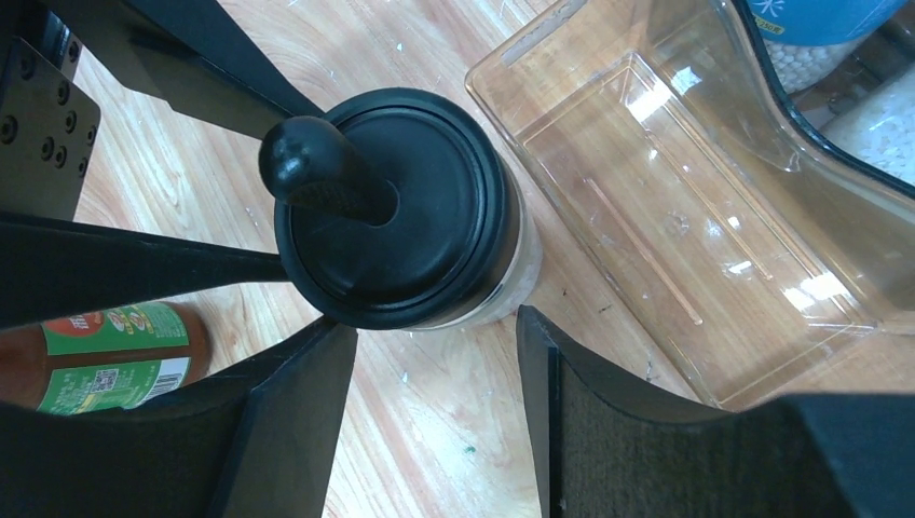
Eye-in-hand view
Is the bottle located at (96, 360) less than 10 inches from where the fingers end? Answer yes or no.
yes
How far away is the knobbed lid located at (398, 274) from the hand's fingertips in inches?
1.7 inches
